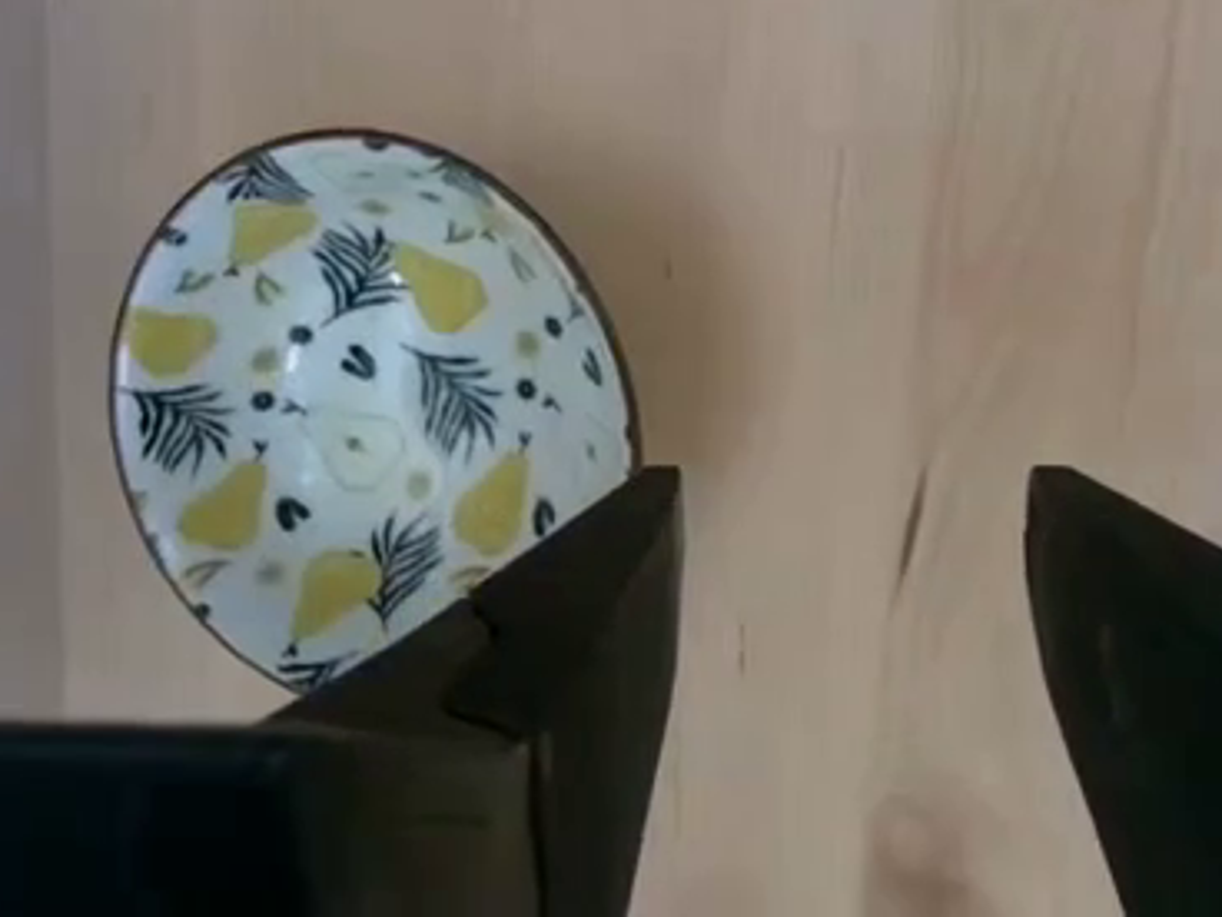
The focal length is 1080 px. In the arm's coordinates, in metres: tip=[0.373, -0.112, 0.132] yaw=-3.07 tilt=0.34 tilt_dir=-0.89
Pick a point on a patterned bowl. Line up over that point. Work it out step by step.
Patterned bowl: at (370, 390)
Spot straight below the gripper: (892, 368)
Error right in the picture ≈ -0.129 m
Error up in the picture ≈ -0.007 m
Picture right, in the arm's axes = (cos(yaw), sin(yaw)) = (cos(-3.07), sin(-3.07)) = (-0.997, -0.072)
Picture up, in the arm's axes = (-sin(yaw), cos(yaw)) = (0.072, -0.997)
Move = error right × picture right + error up × picture up = -0.129 × (-0.997, -0.072) + (-0.007) × (0.072, -0.997) = (0.128, 0.016) m
Target = tip + move = (0.373, -0.112) + (0.128, 0.016) = (0.501, -0.096) m
Distance to move = √(0.128² + 0.016²) = 0.129 m
Lined up before the move (within 0.02 m)? 0.129 ≥ 0.02, so no
